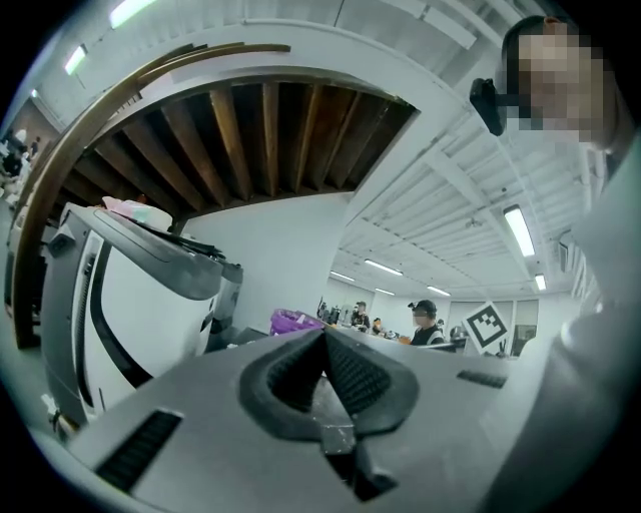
Checking: how far is the spot at pixel (421, 221) from my camera right now in m?
=> around 2.14 m
Tell me the distance between the spot at pixel (273, 227) and the spot at pixel (334, 126). (Unit: m)
=> around 1.11 m
The spot at pixel (302, 277) or the spot at pixel (346, 365): which one is nearer the camera?
=> the spot at pixel (346, 365)
